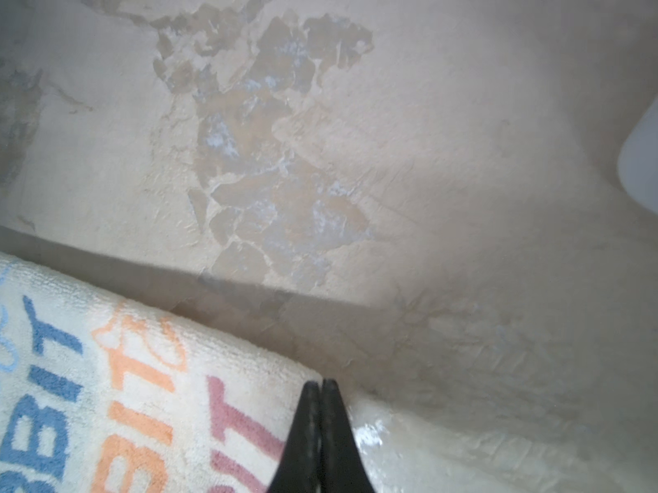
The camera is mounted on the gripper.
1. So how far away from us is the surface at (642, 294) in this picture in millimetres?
108mm.
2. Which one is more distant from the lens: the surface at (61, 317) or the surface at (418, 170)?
The surface at (61, 317).
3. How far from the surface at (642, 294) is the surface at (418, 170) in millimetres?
93mm.
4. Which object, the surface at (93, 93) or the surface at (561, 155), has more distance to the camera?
The surface at (93, 93).
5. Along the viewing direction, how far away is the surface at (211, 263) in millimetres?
145mm.
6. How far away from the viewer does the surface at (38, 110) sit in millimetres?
179mm.
